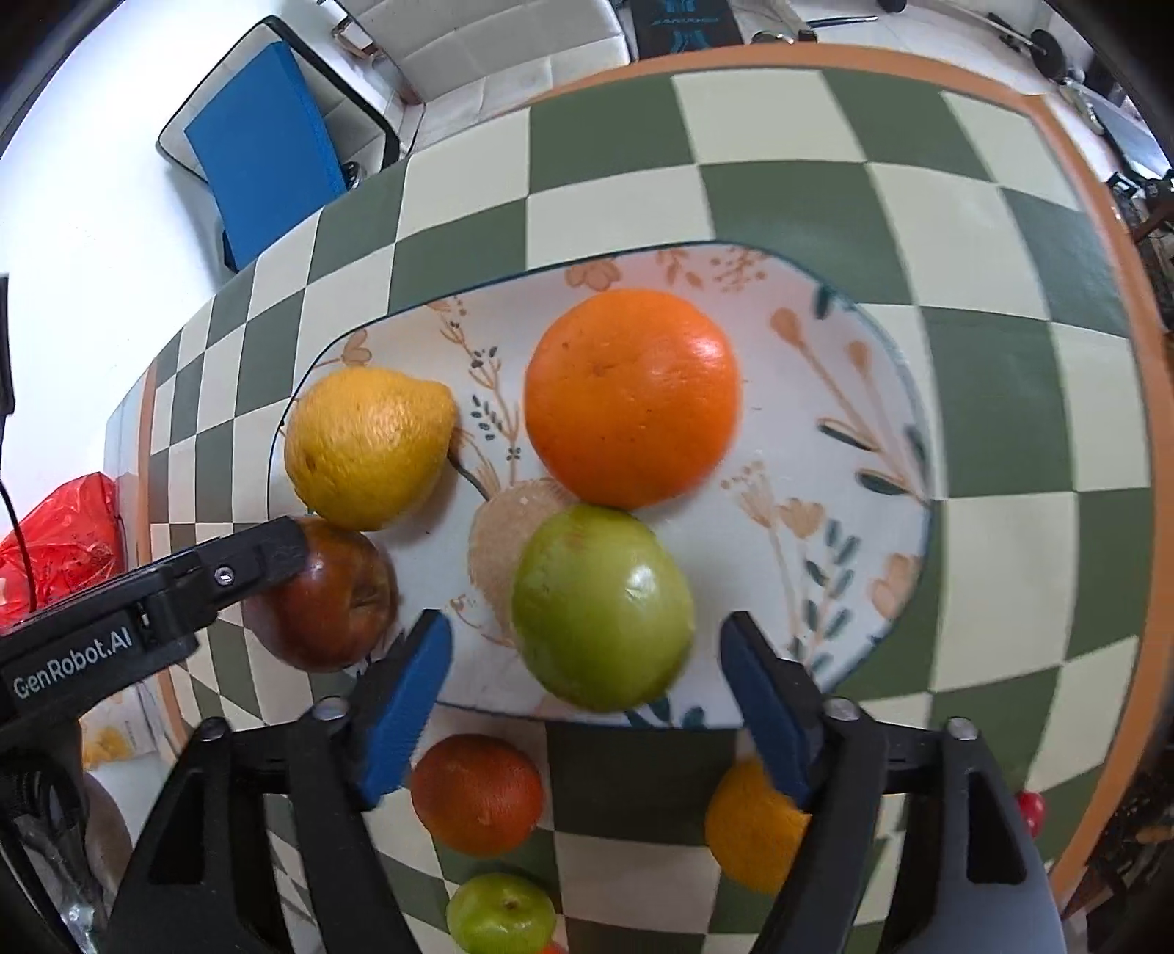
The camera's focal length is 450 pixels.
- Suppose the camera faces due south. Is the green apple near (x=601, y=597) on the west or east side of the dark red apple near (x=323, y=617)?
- West
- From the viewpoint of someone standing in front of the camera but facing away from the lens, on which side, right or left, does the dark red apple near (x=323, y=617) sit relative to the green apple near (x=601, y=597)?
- Left
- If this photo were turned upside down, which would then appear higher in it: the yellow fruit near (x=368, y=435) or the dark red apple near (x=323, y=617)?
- The dark red apple
